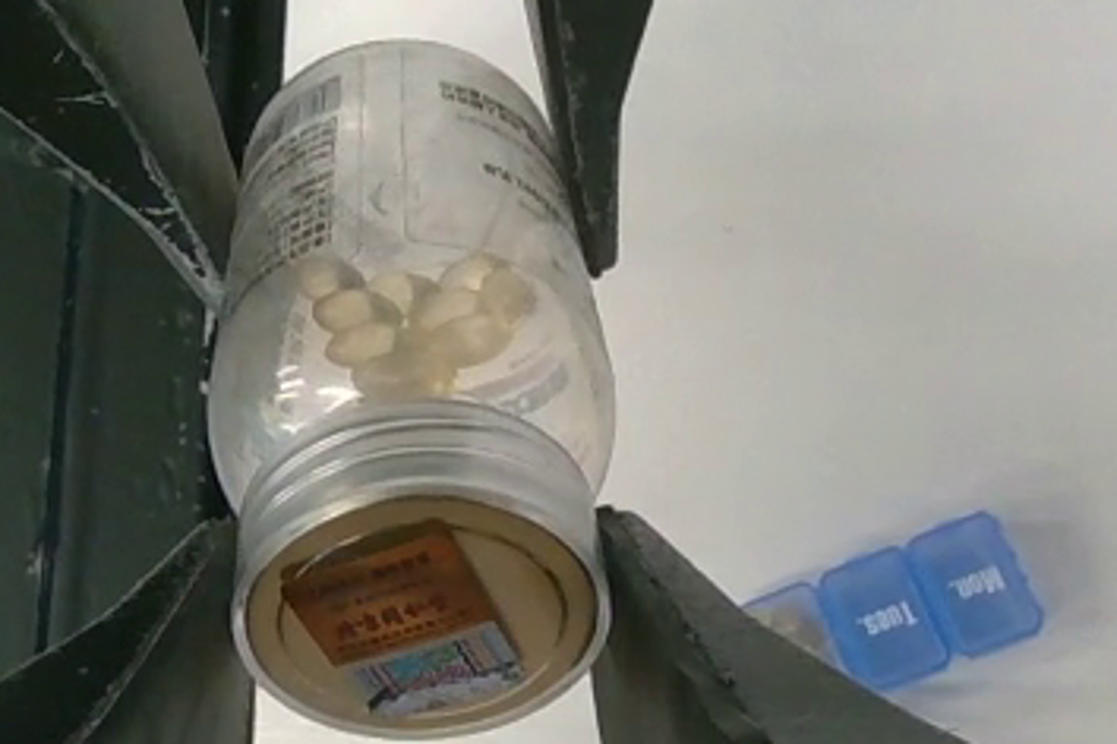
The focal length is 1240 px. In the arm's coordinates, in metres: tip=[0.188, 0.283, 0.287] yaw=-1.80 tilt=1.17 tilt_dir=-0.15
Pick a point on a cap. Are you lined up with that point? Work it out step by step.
Cap: at (421, 600)
Going straight down, the gripper lands at: (424, 541)
Offset right in the picture ≈ 0.003 m
Offset up in the picture ≈ -0.010 m
Picture right, in the arm's axes = (cos(yaw), sin(yaw)) = (cos(-1.80), sin(-1.80)) = (-0.227, -0.974)
Picture up, in the arm's axes = (-sin(yaw), cos(yaw)) = (0.974, -0.227)
Move = offset right × picture right + offset up × picture up = 0.003 × (-0.227, -0.974) + (-0.010) × (0.974, -0.227) = (-0.010, -0.001) m
New position = tip + move = (0.188, 0.283) + (-0.010, -0.001) = (0.178, 0.282) m
Length of the move = √((-0.010)² + (-0.001)²) = 0.010 m
Lined up (within 0.02 m)? 0.010 < 0.02, so yes
